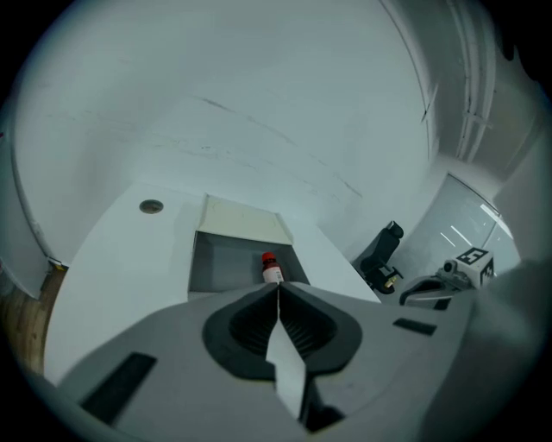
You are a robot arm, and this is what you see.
Who is nearer to the camera, the point at x=280, y=176 or the point at x=193, y=129?
the point at x=193, y=129

So how far away from us is the white label at x=271, y=269 in this picture?
approx. 262 mm

What depth does the camera see the point at x=222, y=240 at?
approx. 262 mm

Distance between the point at x=259, y=244 and the white label at x=271, y=269 please
approx. 68 mm

When you look at this picture and think about how far things are from the camera, which would you say is nearer, the point at x=259, y=244 or the point at x=370, y=284?
the point at x=259, y=244

